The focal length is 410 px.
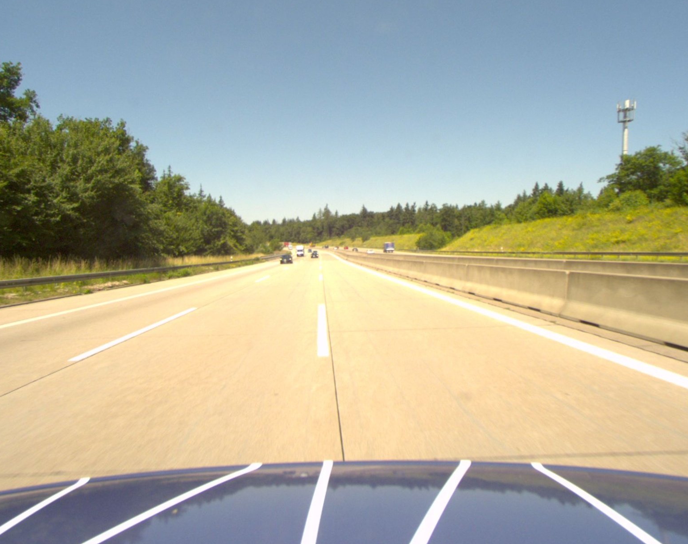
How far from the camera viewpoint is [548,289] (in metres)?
9.68

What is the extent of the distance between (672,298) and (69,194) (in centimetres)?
2672

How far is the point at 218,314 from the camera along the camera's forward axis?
11436 mm

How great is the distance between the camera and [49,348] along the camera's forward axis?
755cm

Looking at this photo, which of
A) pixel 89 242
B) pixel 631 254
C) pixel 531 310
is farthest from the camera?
pixel 631 254

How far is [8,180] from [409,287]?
2039cm

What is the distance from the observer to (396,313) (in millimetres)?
10912

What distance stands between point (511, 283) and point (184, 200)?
71778mm

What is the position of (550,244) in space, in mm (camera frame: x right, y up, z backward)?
(26991, 3708, -54474)

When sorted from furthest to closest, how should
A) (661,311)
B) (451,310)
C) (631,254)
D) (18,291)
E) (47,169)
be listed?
(631,254)
(47,169)
(18,291)
(451,310)
(661,311)

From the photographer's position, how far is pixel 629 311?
7228mm

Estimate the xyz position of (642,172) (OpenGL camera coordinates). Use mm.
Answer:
(53718, 18044, -74896)

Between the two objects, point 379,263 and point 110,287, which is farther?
point 379,263

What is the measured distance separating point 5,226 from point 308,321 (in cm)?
1861

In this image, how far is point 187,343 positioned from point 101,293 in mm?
14200

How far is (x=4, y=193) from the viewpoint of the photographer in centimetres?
1965

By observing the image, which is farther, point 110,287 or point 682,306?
point 110,287

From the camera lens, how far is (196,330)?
9.00 metres

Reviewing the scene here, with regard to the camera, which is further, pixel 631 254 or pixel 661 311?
pixel 631 254

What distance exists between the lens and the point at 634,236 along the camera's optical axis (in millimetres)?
42112

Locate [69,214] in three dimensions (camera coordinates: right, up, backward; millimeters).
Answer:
(-14855, 3124, -21235)

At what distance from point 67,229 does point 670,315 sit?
90.3 feet

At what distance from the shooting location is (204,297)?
53.2 ft
